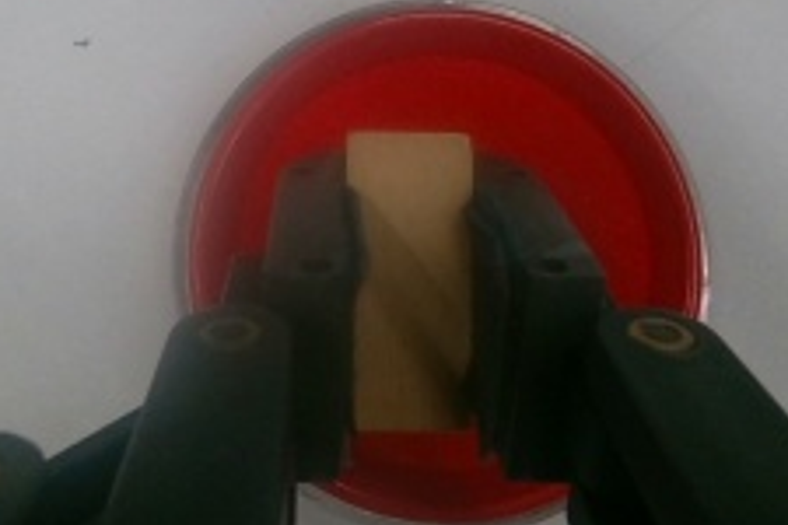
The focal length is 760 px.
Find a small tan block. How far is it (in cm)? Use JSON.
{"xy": [408, 278], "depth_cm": 9.3}
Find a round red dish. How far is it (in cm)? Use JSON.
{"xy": [597, 145], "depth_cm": 11.7}
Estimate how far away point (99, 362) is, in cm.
12.3
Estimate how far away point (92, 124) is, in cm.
12.8
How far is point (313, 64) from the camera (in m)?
0.12
